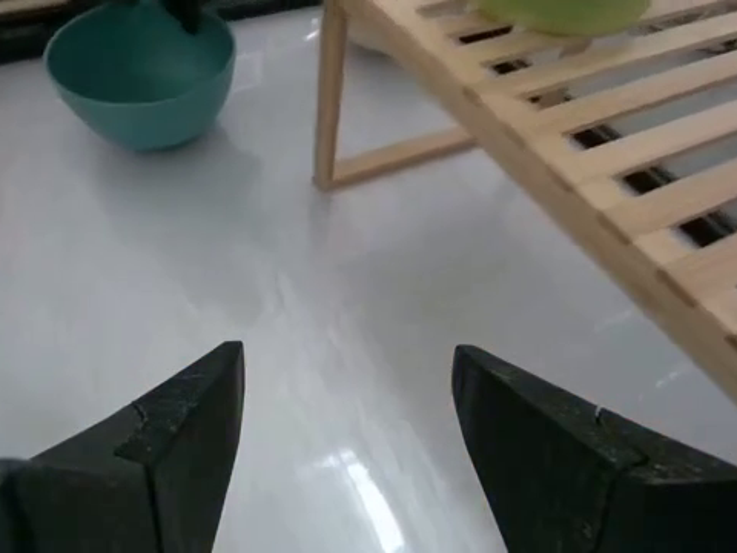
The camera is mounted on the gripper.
how far to the dark teal bowl @ (x=140, y=74) from the fingertips
In millimetres, please.
Answer:
446
